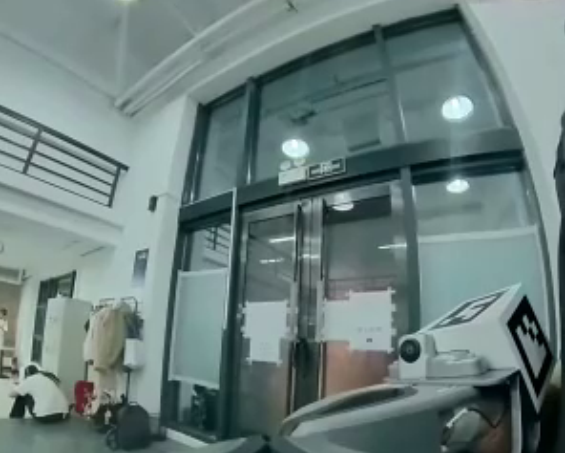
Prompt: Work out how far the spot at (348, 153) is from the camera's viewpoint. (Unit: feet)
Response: 9.0

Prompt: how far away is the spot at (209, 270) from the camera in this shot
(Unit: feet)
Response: 10.0

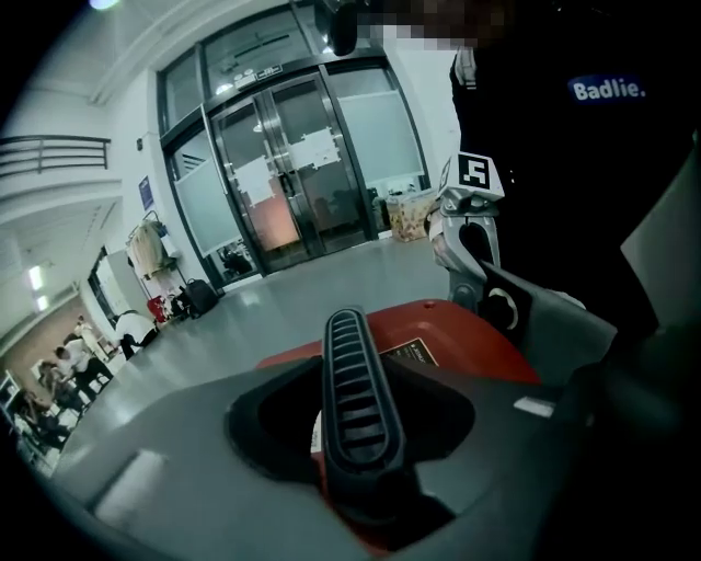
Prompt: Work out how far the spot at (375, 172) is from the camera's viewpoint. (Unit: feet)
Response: 6.2

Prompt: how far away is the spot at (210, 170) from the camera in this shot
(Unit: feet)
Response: 5.2

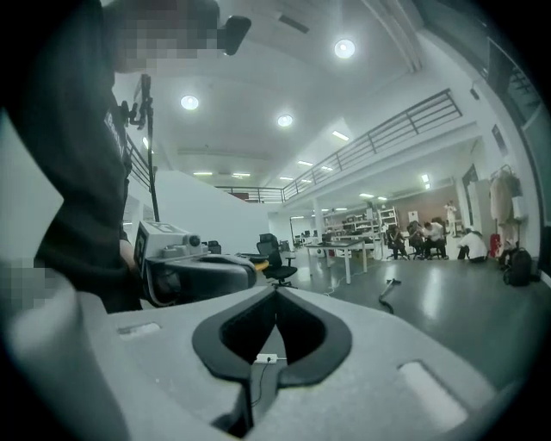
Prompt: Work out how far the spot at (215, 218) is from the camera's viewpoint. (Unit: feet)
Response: 11.8

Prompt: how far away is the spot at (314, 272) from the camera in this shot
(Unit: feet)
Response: 10.1

